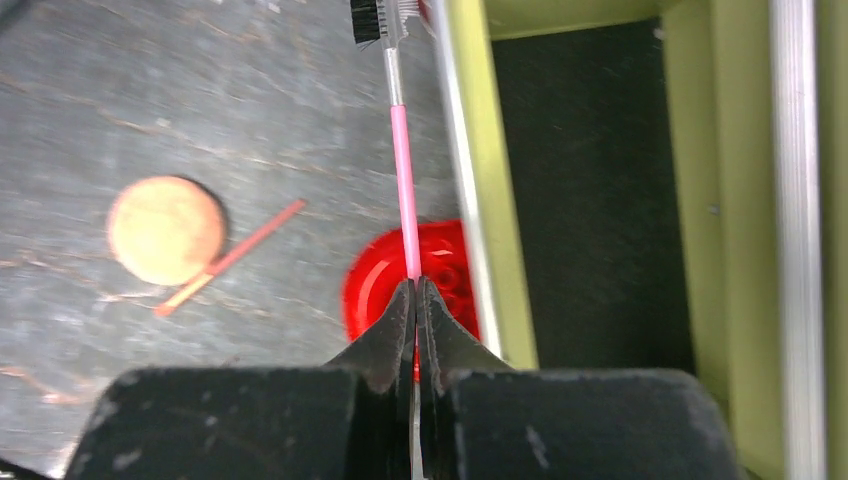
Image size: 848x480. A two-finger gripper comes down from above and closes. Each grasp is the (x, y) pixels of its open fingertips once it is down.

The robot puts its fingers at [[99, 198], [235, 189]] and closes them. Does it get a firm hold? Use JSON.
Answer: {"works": false, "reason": "slips"}

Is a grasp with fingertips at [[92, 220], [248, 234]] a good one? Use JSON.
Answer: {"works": true}

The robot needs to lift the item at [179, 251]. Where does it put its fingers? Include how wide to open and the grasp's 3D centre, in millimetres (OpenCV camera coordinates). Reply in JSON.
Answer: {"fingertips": [[155, 159], [188, 301]], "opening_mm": 82, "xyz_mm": [-141, -6, 243]}

